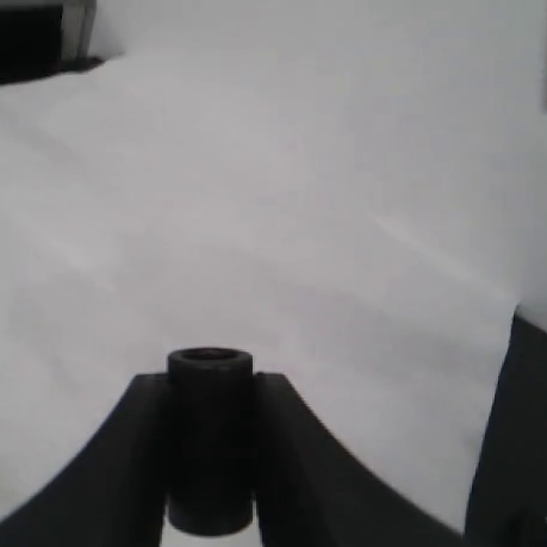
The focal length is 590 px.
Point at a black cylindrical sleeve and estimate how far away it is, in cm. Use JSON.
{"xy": [209, 441], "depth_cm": 10.6}
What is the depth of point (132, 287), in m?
0.502
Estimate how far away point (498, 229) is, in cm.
63.2
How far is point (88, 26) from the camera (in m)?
0.796
